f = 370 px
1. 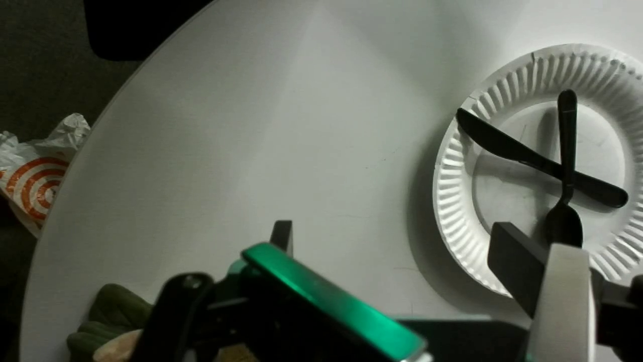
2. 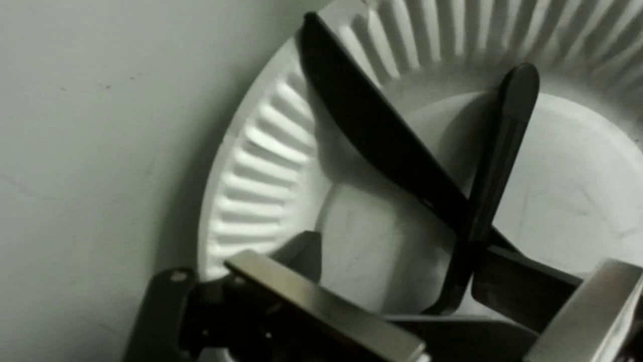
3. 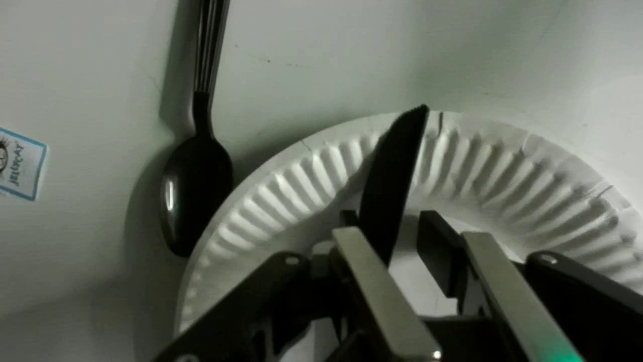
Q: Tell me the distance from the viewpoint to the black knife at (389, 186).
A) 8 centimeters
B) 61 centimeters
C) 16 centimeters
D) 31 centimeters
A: C
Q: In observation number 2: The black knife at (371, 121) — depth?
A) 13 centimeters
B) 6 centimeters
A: A
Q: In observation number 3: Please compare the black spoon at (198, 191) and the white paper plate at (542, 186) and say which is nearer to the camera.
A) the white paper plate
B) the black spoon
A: A
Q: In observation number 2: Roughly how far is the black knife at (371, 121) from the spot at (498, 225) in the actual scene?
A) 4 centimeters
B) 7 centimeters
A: B
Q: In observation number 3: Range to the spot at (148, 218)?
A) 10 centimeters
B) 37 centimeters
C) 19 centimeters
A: C
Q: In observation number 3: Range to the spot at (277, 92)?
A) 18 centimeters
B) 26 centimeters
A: A
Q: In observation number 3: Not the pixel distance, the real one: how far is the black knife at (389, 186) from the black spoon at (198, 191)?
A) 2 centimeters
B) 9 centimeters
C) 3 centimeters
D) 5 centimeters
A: B
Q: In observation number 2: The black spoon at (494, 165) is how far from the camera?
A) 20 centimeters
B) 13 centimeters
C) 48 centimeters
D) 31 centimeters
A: B
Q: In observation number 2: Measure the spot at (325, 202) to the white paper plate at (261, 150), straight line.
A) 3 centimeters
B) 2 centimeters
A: A
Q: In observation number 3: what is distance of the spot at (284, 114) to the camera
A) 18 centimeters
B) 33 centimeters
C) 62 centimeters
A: A
